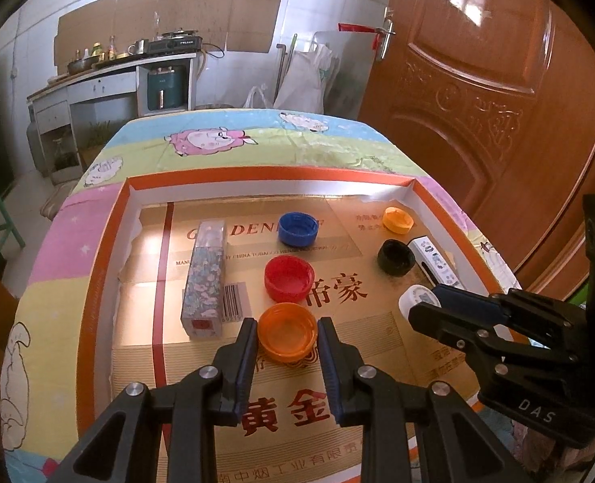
| more remote of the point at <307, 65> and the point at <455, 334> | the point at <307, 65> |
| closer to camera (the point at <186, 292> vs the point at <251, 85>) | the point at <186, 292> |
| farther one between the point at <124, 82> and the point at <409, 286> | the point at <124, 82> |
